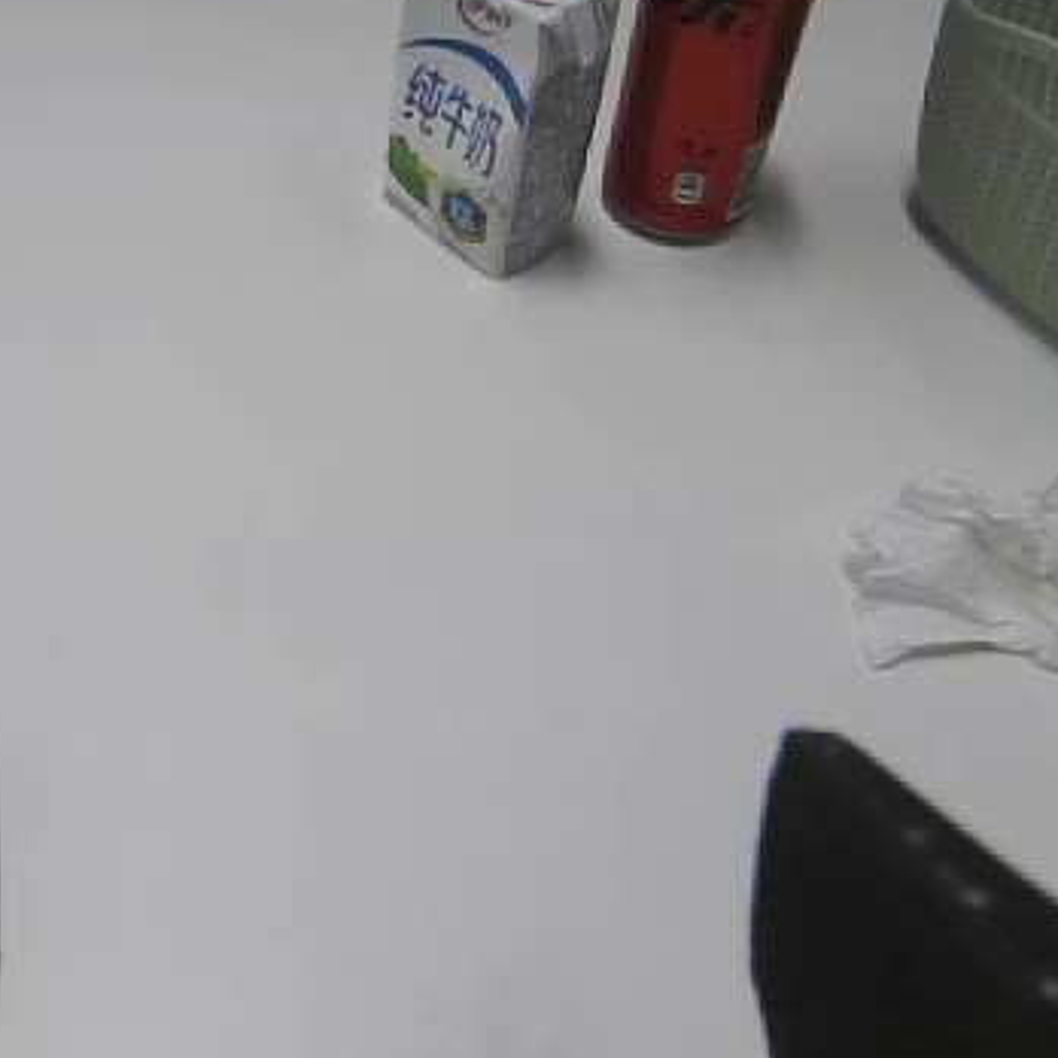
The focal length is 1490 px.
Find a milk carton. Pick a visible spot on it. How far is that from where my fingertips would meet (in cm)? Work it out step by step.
Where the fingertips would meet: at (369, 834), depth ≈ 12.0 cm
Milk carton: at (506, 16), depth ≈ 44.8 cm
Ahead = object depth - fingertip depth = 44.8 - 12.0 = 32.8 cm
Right of the fingertips ≈ 4.7 cm
Down from the fingertips ≈ -15.8 cm
Total distance = √(ahead² + right² + down²) = √(32.8² + 4.7² + (-15.8)²) = 36.7 cm
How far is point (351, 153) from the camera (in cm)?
56.6
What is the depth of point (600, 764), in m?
0.383
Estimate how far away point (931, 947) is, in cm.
8.9
